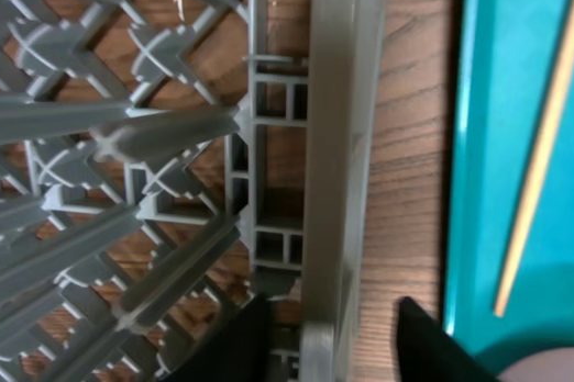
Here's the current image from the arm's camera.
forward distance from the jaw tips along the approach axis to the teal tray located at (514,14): 4 inches
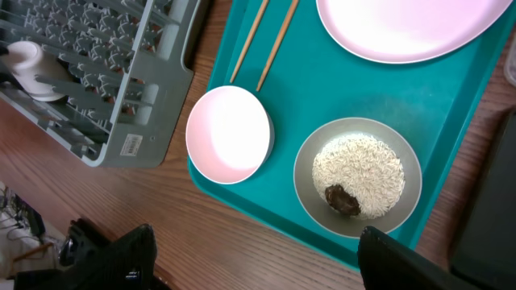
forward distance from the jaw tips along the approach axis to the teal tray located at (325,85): 10 inches
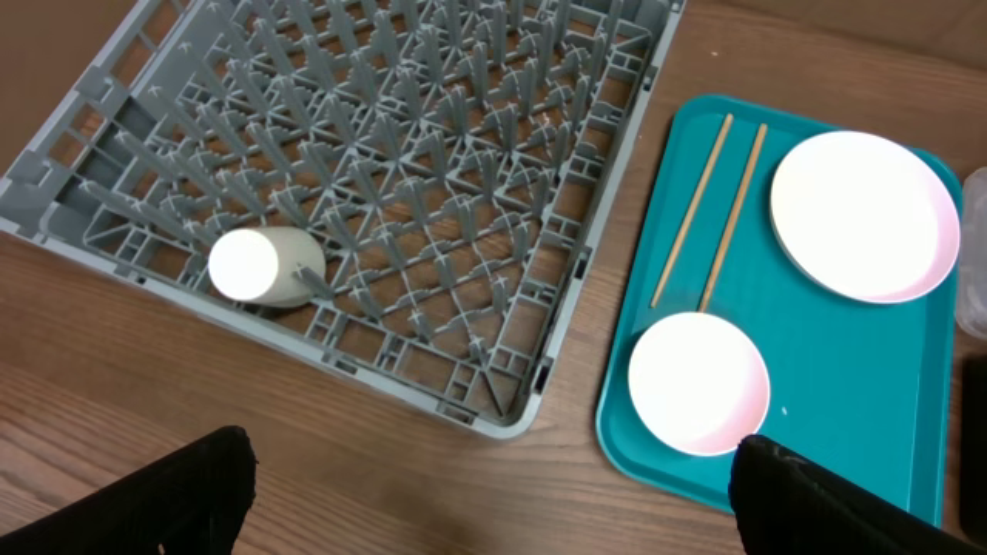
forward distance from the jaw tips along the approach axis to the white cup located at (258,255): 11 inches
